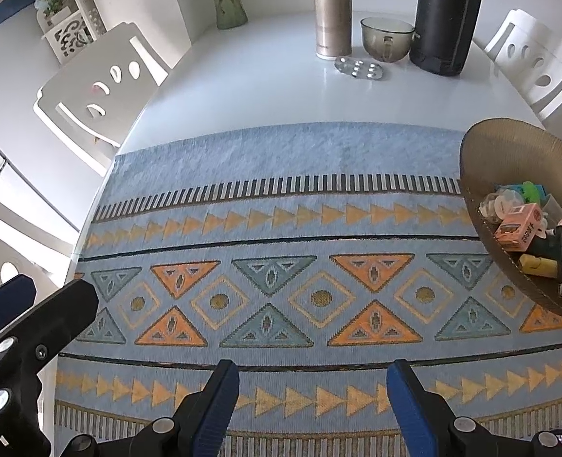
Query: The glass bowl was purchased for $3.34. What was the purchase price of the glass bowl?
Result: $3.34
Query: If I'm looking through this camera, how far away is the patterned blue mat @ (307,244), in inches? Tell me briefly.
Result: Somewhere near 11.9 inches.
Query: How far away from the viewer does pixel (227,73) sit, in inches? Tell me briefly.
Result: About 21.6 inches from the camera.
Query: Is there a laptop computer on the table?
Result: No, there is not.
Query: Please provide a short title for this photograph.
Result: Robot gripper above a dining table
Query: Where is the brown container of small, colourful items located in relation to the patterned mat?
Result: The brown container is on the right side of the patterned mat.
Query: Depth to the point @ (526,148), please. Use inches. Tell me briefly.
Result: Depth: 11.5 inches.
Query: Identify whichever of the white table @ (258,79) and pixel (478,241) lies farther from the camera. Answer in a sentence.
Result: The farther one is the white table @ (258,79).
